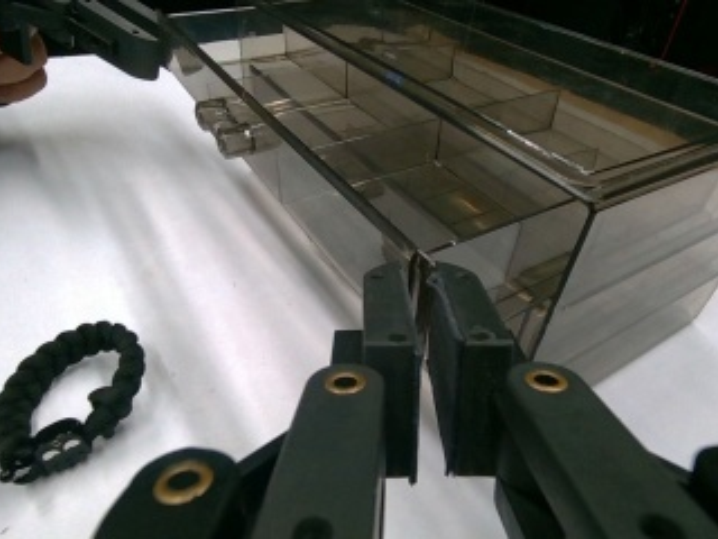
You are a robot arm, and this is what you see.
> I want to know how far pixel [321, 407] is from the camera. I need it in mm. Digits only.
64
> how much behind pixel [61, 459] is pixel [133, 61]
I need it in mm. Digits only.
103
> Which one is more distant from the lens: pixel [633, 263] or pixel [270, 425]?
pixel [270, 425]
> Between pixel [270, 425] and pixel [135, 416], how far is it? I need it in mm. Digits only.
50
> Give me the range from the camera to pixel [135, 416]. I need it in mm. Digits only.
181
> Can you tell how far pixel [122, 313] is from the camera? I need it in mm. Digits only.
221
